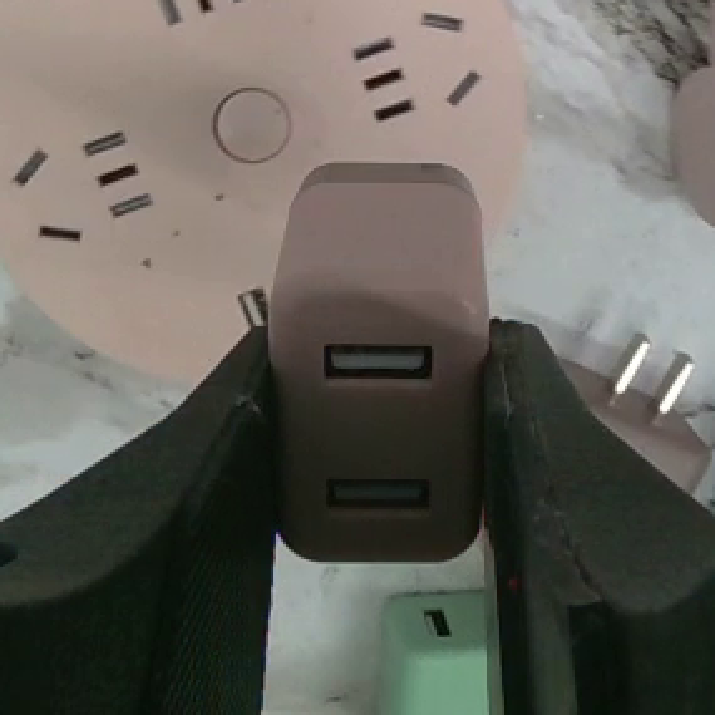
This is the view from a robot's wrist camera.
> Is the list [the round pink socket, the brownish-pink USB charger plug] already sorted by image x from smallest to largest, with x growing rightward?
yes
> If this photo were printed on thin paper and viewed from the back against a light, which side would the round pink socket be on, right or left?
right
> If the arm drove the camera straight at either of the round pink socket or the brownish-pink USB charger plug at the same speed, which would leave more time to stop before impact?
the round pink socket
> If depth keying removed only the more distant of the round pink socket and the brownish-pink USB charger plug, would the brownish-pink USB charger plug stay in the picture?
yes
